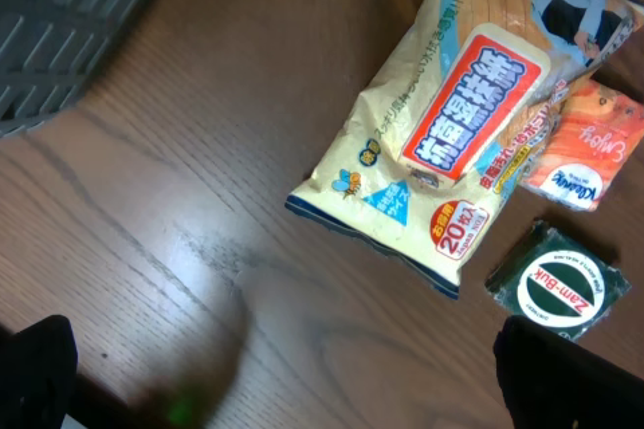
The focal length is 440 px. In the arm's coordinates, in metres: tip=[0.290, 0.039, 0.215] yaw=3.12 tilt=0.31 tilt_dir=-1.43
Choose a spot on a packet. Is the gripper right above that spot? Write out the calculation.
Packet: pixel (607, 121)
Spot straight below the gripper: (294, 196)
Gap right in the picture ≈ 0.191 m
Gap up in the picture ≈ 0.051 m
Picture right, in the arm's axes = (cos(yaw), sin(yaw)) = (cos(3.12), sin(3.12)) = (-1.000, 0.022)
Picture up, in the arm's axes = (-sin(yaw), cos(yaw)) = (-0.022, -1.000)
Move = gap right × picture right + gap up × picture up = 0.191 × (-1.000, 0.022) + 0.051 × (-0.022, -1.000) = (-0.192, -0.047) m
Target = tip + move = (0.290, 0.039) + (-0.192, -0.047) = (0.098, -0.008) m
Length of the move = √((-0.192)² + (-0.047)²) = 0.198 m
Lined up (within 0.02 m)? 0.198 ≥ 0.02, so no
